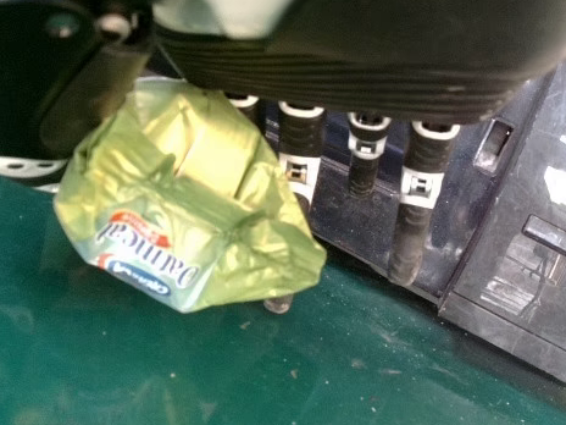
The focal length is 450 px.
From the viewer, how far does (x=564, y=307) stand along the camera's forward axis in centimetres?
15.7

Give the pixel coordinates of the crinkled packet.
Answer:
[184, 210]

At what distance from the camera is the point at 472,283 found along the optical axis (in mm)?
173

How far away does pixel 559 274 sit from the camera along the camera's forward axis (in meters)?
0.158

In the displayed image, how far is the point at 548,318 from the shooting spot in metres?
0.160
